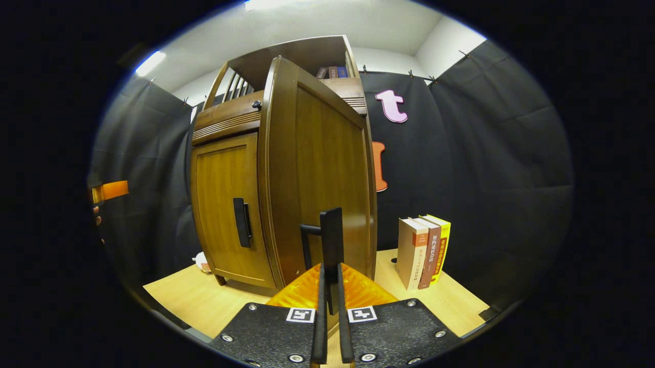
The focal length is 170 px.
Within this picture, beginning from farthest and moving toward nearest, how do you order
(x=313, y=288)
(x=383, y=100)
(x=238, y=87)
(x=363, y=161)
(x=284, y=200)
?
(x=383, y=100) → (x=238, y=87) → (x=363, y=161) → (x=284, y=200) → (x=313, y=288)

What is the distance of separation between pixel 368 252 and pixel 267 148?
1.210 ft

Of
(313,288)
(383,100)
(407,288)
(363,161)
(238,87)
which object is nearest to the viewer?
(313,288)

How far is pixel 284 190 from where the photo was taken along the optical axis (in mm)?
179

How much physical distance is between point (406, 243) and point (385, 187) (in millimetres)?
459

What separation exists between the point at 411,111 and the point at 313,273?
3.807ft

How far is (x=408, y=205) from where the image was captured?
897mm

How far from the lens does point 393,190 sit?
0.906 m

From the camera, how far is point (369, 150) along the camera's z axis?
388 millimetres

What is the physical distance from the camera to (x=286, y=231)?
17.8cm

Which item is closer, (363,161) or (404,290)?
(363,161)

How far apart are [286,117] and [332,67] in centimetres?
71.5

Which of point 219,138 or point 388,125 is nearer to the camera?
point 219,138

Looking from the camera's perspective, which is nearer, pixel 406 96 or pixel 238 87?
pixel 238 87

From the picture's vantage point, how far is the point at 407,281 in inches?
17.55

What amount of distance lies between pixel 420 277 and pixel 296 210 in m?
0.536

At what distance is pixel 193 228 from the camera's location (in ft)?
2.792

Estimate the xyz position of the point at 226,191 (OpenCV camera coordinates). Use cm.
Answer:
(-29.6, 1.4, 40.7)

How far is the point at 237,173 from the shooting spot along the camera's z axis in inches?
15.88

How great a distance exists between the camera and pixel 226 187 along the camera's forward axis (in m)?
0.407

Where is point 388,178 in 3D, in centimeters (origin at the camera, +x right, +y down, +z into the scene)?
(34.3, -6.3, 90.7)

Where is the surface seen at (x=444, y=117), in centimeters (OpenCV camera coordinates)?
(83.5, -57.5, 86.3)

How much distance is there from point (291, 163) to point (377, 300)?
0.172 m
